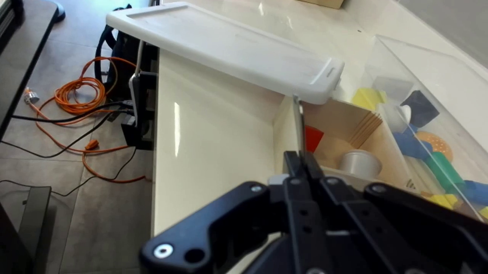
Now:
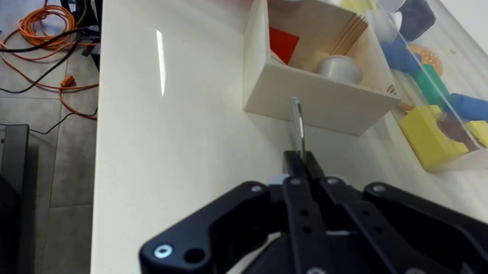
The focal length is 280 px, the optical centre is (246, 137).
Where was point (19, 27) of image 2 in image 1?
[55, 95]
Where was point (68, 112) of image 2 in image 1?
[90, 174]
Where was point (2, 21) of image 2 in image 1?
[40, 90]
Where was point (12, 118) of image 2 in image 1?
[35, 180]
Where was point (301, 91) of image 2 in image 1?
hidden
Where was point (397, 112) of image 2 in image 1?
hidden
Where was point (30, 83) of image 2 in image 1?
[60, 148]
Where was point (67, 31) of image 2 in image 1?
[97, 99]
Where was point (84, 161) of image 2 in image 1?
[99, 225]
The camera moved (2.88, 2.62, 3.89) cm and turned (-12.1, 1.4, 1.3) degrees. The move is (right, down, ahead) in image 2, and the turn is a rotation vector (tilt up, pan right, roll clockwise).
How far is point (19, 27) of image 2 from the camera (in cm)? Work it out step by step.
Match in image 1: (55, 95)
Lens distortion: small
Corrected for the turn = (55, 95) rotated by (12.1, -1.4, -1.3) degrees = (32, 35)
Shift in x = 32 - 19 = 13 px
Pixels from centre = 32 - 246 = -214 px
Depth = (focal length * move right - pixels from centre * move ahead) / shift = (280 * 2.88 - (-214) * 3.89) / 13 = (806.4 - (-832.46)) / 13 = 1638.86 / 13 = 126.1 cm
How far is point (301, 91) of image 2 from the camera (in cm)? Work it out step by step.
Match in image 1: hidden, so can't triangulate
Depth by eye ≈ 24.2 cm
